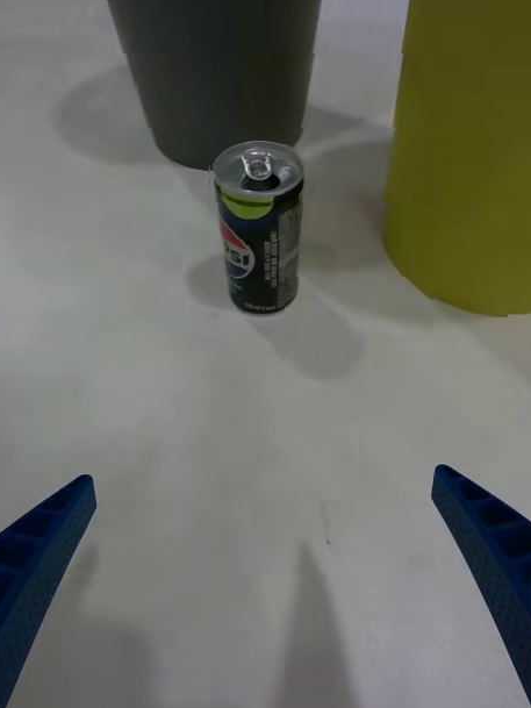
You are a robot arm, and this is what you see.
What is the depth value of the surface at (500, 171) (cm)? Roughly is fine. 24 cm
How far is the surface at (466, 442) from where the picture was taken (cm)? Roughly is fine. 27 cm
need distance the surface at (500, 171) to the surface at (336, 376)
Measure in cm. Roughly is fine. 15 cm
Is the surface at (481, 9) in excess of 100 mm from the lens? yep
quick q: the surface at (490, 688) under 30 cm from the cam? yep
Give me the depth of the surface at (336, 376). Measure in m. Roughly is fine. 0.30 m
